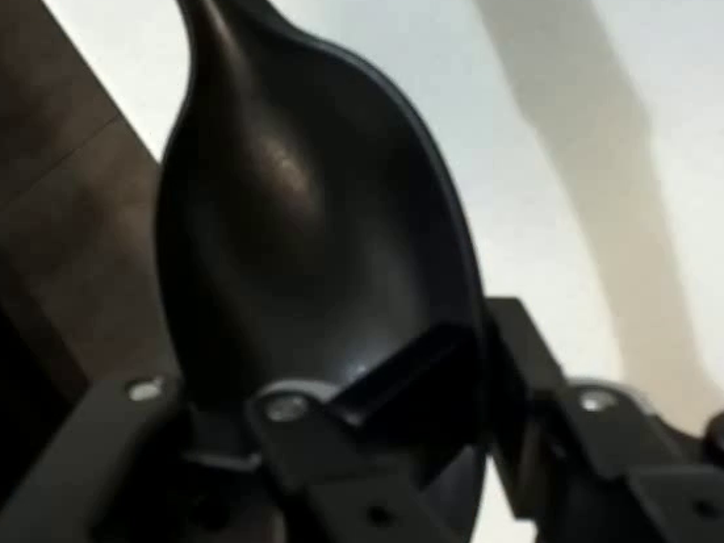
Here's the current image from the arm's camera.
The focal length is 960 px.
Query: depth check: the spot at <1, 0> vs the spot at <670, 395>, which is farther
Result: The spot at <1, 0>
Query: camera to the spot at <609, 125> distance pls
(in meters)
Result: Around 0.244 m
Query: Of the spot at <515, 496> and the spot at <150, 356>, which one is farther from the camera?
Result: The spot at <150, 356>
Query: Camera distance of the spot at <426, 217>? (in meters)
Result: Around 0.165 m
